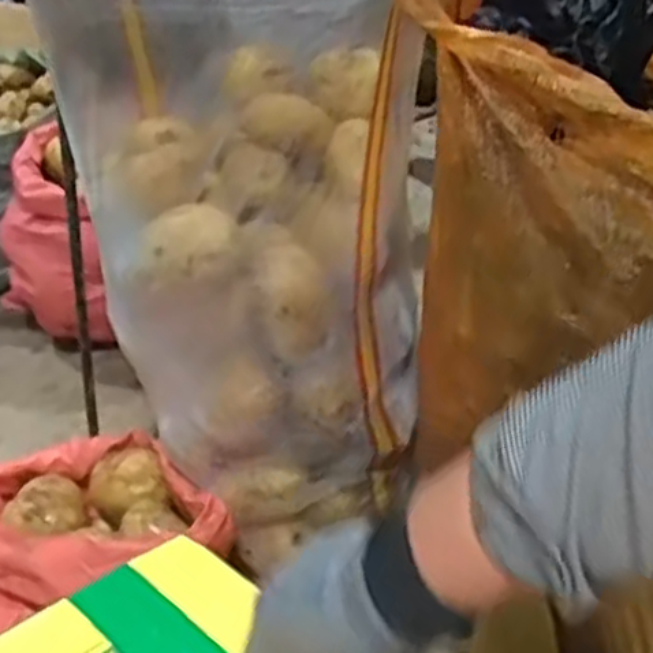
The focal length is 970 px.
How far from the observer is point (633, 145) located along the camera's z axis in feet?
1.997

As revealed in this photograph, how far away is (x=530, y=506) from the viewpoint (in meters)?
0.379

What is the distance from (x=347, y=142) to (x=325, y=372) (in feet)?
0.649

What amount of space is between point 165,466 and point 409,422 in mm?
244

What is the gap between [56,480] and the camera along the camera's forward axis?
1020mm

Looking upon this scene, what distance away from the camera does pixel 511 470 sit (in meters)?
0.384

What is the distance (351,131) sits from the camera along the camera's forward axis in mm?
829

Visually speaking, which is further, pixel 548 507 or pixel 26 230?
pixel 26 230

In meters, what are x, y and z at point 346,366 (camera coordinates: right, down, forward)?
(0.017, 0.035, 0.834)

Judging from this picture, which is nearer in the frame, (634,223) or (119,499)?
(634,223)

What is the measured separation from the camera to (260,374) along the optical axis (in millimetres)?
820

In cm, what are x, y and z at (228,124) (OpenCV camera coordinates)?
(-8.9, -18.4, 87.8)

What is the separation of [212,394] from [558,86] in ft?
1.314

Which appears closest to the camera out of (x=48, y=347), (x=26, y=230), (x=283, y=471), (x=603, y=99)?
(x=603, y=99)

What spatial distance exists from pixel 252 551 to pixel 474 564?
545 millimetres

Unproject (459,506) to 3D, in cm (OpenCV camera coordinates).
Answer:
(5.5, 7.4, 40.0)

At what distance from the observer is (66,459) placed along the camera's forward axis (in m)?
1.054

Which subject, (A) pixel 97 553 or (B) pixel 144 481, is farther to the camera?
(B) pixel 144 481

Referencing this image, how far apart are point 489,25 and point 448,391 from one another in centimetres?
28.1

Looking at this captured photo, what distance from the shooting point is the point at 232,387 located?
2.728 feet

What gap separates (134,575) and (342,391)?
30.0 centimetres

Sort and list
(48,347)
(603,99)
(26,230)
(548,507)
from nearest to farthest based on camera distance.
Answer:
(548,507)
(603,99)
(26,230)
(48,347)

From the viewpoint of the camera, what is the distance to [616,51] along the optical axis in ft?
2.254
